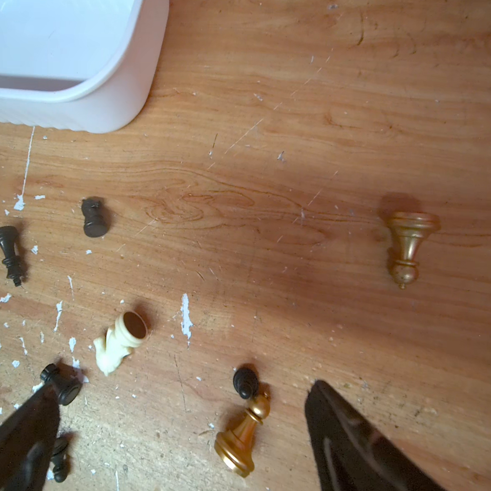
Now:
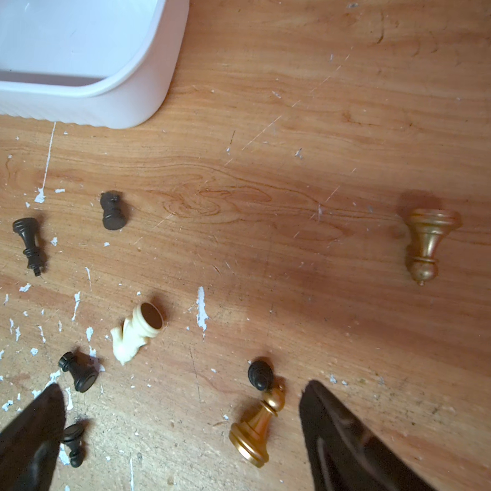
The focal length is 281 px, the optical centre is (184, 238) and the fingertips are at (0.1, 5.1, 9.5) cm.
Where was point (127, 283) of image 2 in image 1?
[110, 291]
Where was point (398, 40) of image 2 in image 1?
[378, 42]
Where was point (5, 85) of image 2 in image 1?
out of view
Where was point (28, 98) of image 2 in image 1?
[3, 104]
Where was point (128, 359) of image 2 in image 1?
[112, 369]
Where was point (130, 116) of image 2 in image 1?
[111, 120]
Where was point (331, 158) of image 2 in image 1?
[313, 161]
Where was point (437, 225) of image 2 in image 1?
[416, 229]
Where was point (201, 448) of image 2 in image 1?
[187, 458]
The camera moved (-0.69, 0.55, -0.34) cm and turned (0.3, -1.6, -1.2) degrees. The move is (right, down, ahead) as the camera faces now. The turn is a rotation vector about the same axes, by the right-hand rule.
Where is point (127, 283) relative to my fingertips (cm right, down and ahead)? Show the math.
Same point in image 1: (110, 291)
Lens distortion: small
With the camera's turn undone = (110, 291) rotated by (-0.3, 1.6, 1.2) degrees = (117, 291)
Shift in x = 117 − 127 = -10 px
Pixels from centre = 117 − 184 = -67 px
Depth = (focal length × move right − pixels from centre × move ahead) / shift = (281 × (-0.69) − (-67) × (-0.34)) / (-10) = (-193.89 − 22.78) / (-10) = -216.67 / (-10) = 21.7 cm
Right of the camera ≈ -4.4 cm
Down from the camera ≈ 3.3 cm
Offset = (right, down, depth) − fingertips = (-4.4, 3.3, 21.7) − (0.1, 5.1, 9.5) = (-4.5, -1.8, 12.2) cm
Between the fingers? no
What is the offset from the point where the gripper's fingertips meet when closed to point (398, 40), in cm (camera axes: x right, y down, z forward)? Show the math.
Same point in image 1: (378, 42)
Lens distortion: small
With the camera's turn undone = (378, 42) rotated by (-0.3, 1.6, 1.2) degrees = (393, 44)
Shift in x = 393 − 398 = -5 px, too small to triangulate
Depth by eye ≈ 20.6 cm
Right of the camera ≈ 15.8 cm
Down from the camera ≈ -13.5 cm
Offset = (right, down, depth) − fingertips = (15.8, -13.5, 20.6) − (0.1, 5.1, 9.5) = (15.7, -18.6, 11.1) cm
Between the fingers? no
